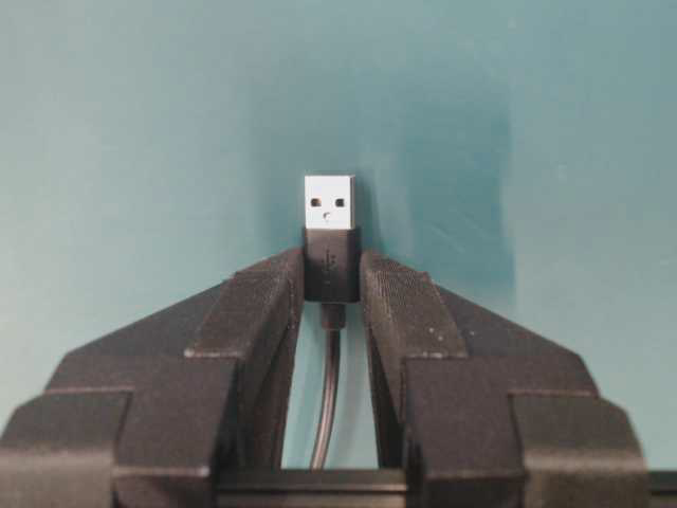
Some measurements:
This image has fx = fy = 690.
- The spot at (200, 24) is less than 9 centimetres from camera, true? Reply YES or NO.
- NO
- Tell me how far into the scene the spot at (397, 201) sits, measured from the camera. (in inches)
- 6.4 inches
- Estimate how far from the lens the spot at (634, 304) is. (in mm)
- 163 millimetres
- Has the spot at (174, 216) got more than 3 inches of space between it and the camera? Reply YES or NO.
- YES
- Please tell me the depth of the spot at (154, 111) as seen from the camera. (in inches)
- 6.4 inches
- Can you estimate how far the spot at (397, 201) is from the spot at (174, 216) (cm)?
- 5.5 centimetres
